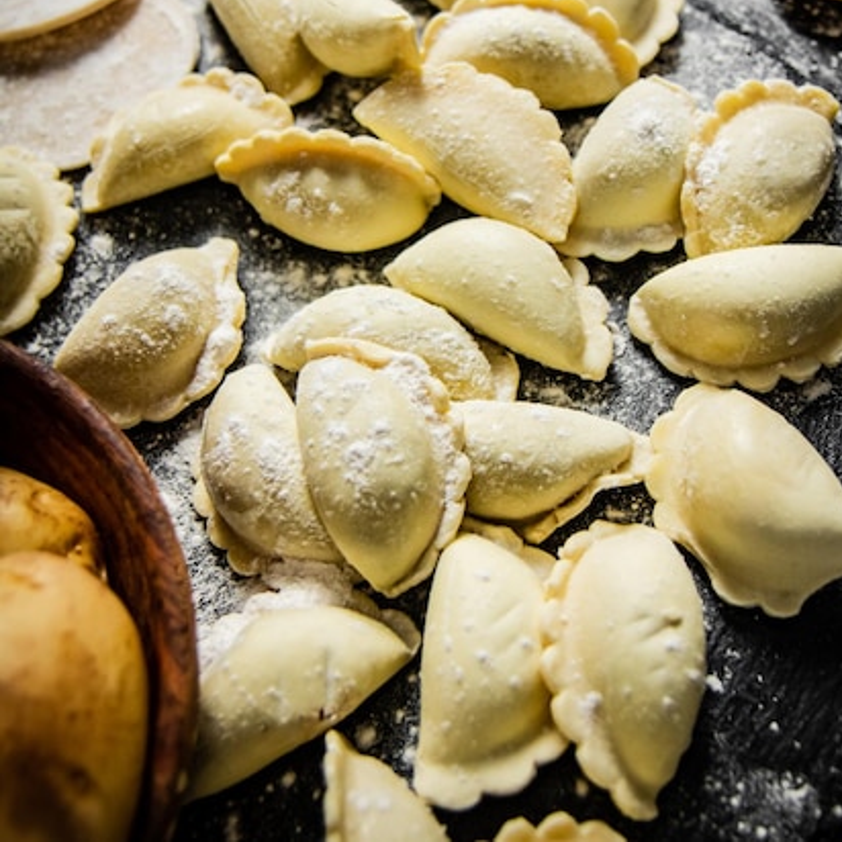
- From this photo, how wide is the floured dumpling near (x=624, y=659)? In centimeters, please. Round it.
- 4 cm
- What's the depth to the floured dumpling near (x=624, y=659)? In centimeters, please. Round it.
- 42 cm
